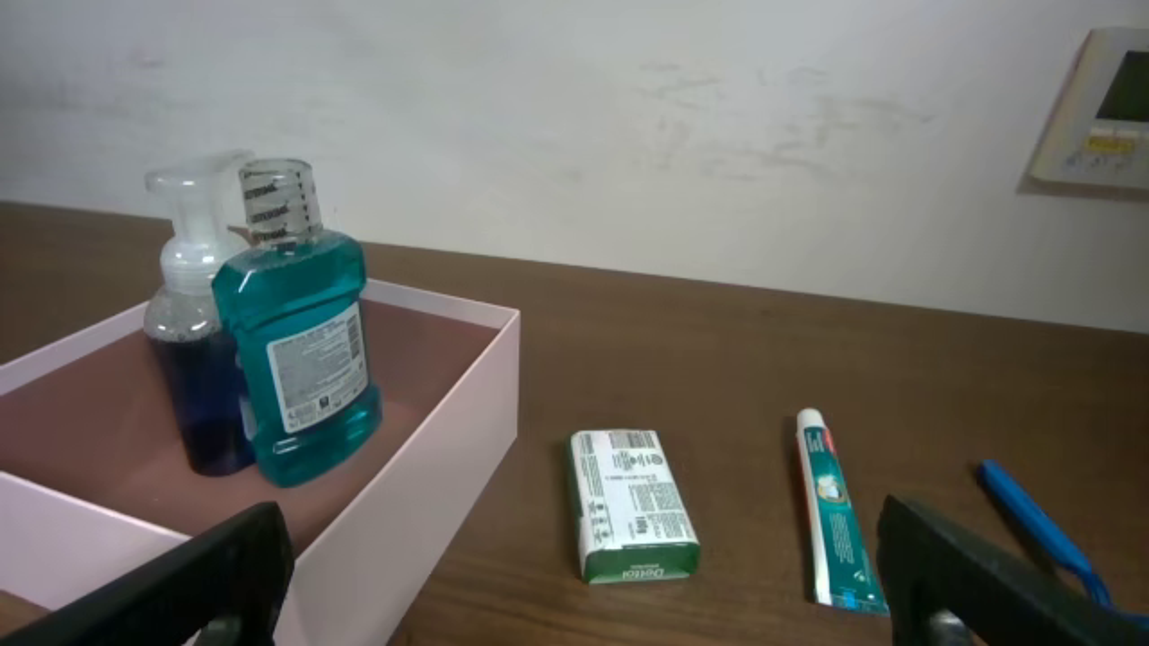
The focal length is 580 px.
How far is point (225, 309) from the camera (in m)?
0.27
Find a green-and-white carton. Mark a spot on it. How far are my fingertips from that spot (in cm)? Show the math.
Where the fingertips would meet: pixel (568, 535), depth ≈ 9.5 cm
Green-and-white carton: pixel (636, 532), depth ≈ 28.1 cm
Ahead = object depth - fingertip depth = 28.1 - 9.5 = 18.6 cm
Right of the fingertips ≈ 3.3 cm
Down from the fingertips ≈ 6.7 cm
Total distance = √(ahead² + right² + down²) = √(18.6² + 3.3² + 6.7²) = 20.0 cm
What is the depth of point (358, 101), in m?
0.59
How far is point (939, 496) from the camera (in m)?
0.36
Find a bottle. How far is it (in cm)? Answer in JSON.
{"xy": [289, 286], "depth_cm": 27.9}
